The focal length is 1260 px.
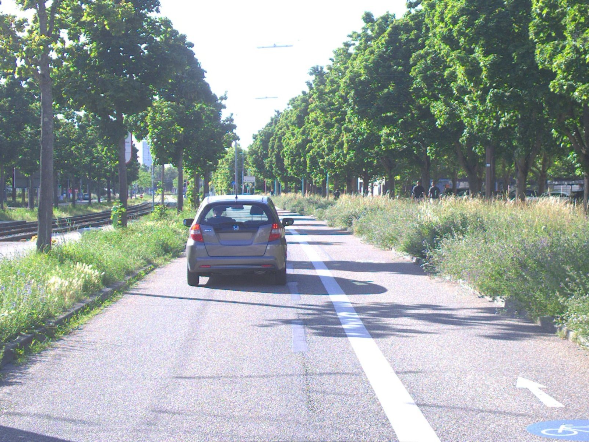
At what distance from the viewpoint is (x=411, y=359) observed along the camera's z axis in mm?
11620

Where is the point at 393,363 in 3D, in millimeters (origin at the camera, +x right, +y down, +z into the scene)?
(896, 1286, 11442)

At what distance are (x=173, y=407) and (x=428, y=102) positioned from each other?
6067cm

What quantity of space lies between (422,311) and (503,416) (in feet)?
24.7

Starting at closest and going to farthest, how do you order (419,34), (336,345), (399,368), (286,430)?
(286,430) < (399,368) < (336,345) < (419,34)

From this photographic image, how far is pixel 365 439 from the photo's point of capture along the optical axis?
800 centimetres

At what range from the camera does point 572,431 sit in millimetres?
8149

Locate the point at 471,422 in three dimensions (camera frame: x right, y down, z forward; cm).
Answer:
(120, 135, 852)

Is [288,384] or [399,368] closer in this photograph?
[288,384]

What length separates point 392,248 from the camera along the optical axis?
32.8m

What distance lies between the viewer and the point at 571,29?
3336cm

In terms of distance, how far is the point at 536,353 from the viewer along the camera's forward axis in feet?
39.5

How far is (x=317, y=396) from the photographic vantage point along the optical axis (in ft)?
31.8

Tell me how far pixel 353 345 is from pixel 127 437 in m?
4.98

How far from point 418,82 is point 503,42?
65.9 feet

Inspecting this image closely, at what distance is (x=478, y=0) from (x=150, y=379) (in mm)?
31930

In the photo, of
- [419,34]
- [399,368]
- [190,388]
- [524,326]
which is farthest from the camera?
[419,34]

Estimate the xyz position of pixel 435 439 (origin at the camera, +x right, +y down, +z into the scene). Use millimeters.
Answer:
(888, 1368, 7951)

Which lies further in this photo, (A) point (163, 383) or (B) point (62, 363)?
(B) point (62, 363)

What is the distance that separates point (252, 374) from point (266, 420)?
223 centimetres

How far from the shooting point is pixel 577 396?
31.3ft

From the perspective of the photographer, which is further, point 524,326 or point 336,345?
point 524,326

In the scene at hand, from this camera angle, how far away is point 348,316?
15.8 m
